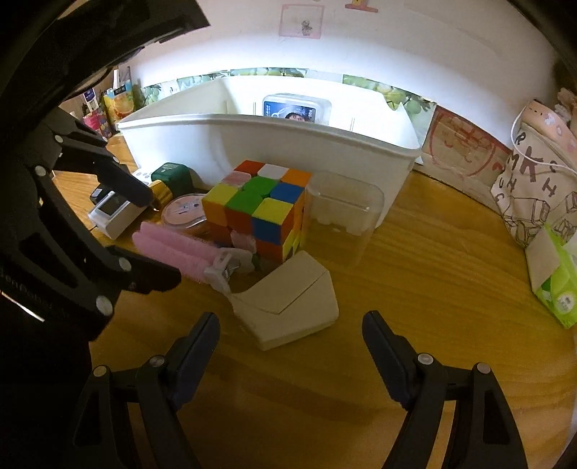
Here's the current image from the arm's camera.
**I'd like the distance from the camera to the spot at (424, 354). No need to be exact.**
It's 71mm away.

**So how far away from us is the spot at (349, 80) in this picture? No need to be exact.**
About 268mm from the camera.

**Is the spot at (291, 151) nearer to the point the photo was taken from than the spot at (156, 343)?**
no

